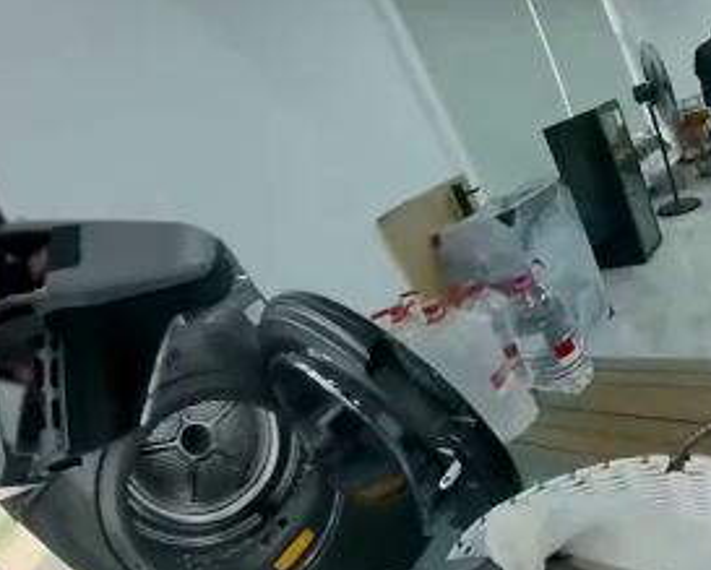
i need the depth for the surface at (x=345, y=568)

77 cm

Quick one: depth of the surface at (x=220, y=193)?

159 cm

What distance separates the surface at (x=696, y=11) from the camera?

323 cm

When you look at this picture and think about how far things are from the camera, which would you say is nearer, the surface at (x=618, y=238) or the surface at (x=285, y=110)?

The surface at (x=285, y=110)

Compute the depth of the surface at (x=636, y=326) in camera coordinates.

155 cm

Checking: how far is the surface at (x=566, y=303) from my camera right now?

161 cm

